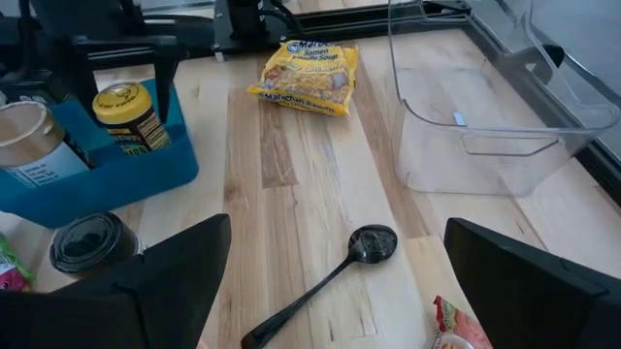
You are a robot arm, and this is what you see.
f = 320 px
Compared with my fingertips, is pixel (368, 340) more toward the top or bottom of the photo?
bottom

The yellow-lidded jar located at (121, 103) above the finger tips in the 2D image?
yes

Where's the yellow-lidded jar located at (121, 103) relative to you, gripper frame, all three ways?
left: 7.1 inches, up: 0.7 inches, forward: 7.4 inches

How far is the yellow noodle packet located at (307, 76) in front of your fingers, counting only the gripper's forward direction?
~12.9 inches

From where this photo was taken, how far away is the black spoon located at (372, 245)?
~11.6 inches

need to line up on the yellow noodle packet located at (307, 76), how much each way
left: 0.6 inches, up: 1.3 inches

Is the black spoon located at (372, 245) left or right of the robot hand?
right

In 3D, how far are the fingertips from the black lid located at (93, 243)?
~7.0 inches

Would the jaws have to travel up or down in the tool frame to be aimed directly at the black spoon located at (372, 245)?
down

